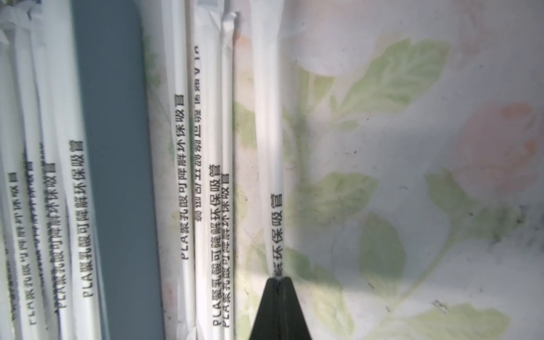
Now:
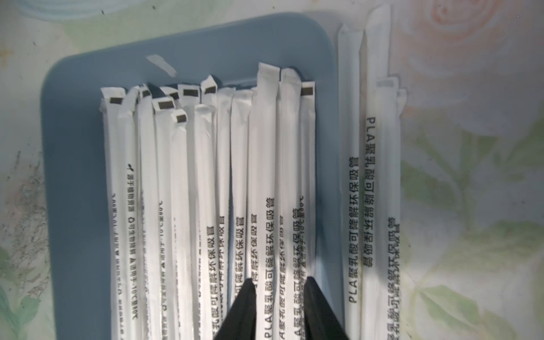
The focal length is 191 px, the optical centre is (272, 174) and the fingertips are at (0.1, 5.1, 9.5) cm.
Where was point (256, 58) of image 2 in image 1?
out of view
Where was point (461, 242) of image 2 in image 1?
[294, 196]
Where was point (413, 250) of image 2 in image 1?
[250, 204]
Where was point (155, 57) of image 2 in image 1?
out of view
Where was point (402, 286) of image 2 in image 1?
[239, 242]
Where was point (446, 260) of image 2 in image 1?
[281, 214]
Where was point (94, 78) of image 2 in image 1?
out of view
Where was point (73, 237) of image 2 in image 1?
out of view
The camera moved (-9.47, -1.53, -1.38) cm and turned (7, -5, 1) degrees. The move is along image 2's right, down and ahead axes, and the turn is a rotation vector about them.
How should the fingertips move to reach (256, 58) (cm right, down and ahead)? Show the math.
Match in image 1: out of view, so can't triangulate
Estimated depth ≈ 12.2 cm
Right of the camera ≈ -1.0 cm
Down from the camera ≈ -6.9 cm
Offset = (right, down, depth) − fingertips = (-1.0, -6.9, 12.2) − (0.1, 5.1, 9.5) = (-1.1, -12.0, 2.7) cm
If I closed now, would that point be between the fingertips? no
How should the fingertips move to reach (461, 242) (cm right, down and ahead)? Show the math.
Match in image 1: (294, 196)
Lens distortion: small
With the camera's turn undone = (294, 196) rotated by (-7, 5, -1) degrees = (312, 220)
Parallax in x = 312 − 461 = -149 px
Pixels from centre = 312 − 272 = 40 px
Depth = (focal length × move right − pixels from centre × move ahead) / parallax = (191 × (-9.47) − 40 × (-1.38)) / (-149) = (-1808.77 − (-55.2)) / (-149) = -1753.57 / (-149) = 11.8 cm
Right of the camera ≈ 11.7 cm
Down from the camera ≈ 3.9 cm
Offset = (right, down, depth) − fingertips = (11.7, 3.9, 11.8) − (0.1, 5.1, 9.5) = (11.6, -1.2, 2.3) cm
If I closed now, would that point be between the fingertips? no
